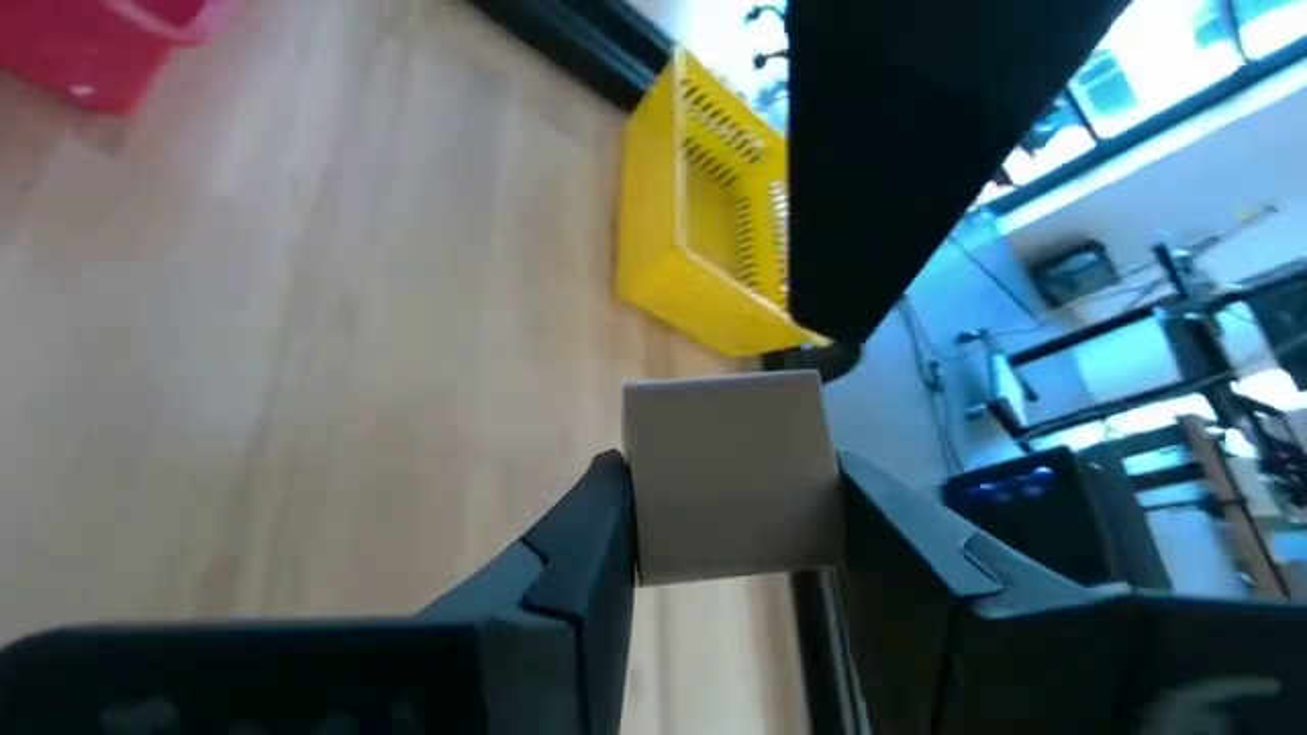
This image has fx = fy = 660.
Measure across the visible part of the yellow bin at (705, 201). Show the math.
Actual span: about 16.1 cm
Edges: (671, 57), (726, 354)
Span in the image = sqrt((726 - 671)^2 + (354 - 57)^2) = 302 px
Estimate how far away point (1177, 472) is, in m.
2.521
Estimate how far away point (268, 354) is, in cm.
20.3
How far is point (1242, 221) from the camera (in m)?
3.908
